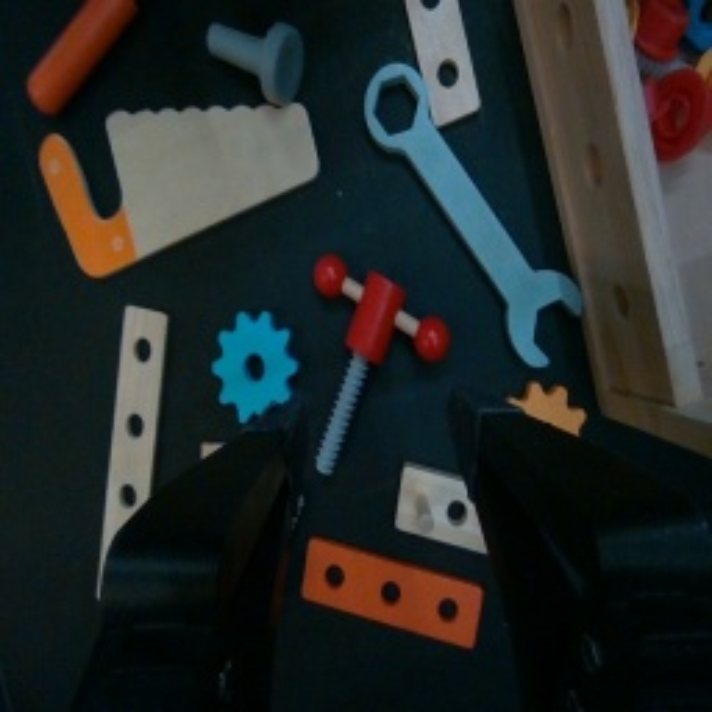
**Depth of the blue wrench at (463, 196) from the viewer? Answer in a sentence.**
The range from the camera to the blue wrench at (463, 196) is 25.1 cm.

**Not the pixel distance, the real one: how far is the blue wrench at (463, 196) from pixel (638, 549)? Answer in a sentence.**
Measured point to point, the blue wrench at (463, 196) and pixel (638, 549) are 20.2 cm apart.

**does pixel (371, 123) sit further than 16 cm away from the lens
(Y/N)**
Y

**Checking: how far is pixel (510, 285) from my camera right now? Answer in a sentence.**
Pixel (510, 285) has a depth from the camera of 25.0 cm.

